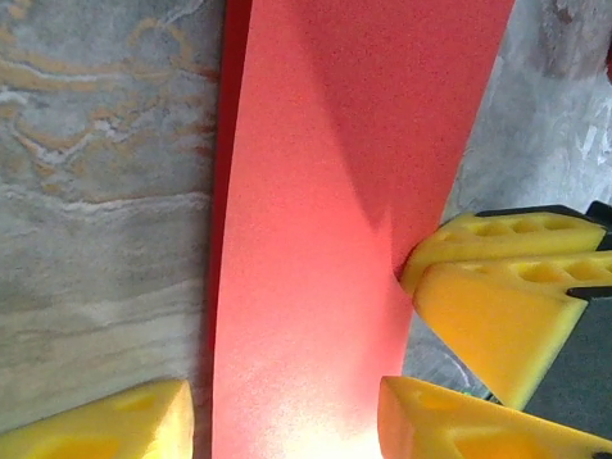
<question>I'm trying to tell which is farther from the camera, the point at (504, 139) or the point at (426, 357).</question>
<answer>point at (426, 357)</answer>
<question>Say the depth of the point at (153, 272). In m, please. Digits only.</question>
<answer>0.078</answer>
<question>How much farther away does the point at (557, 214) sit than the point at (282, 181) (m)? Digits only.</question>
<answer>0.084</answer>
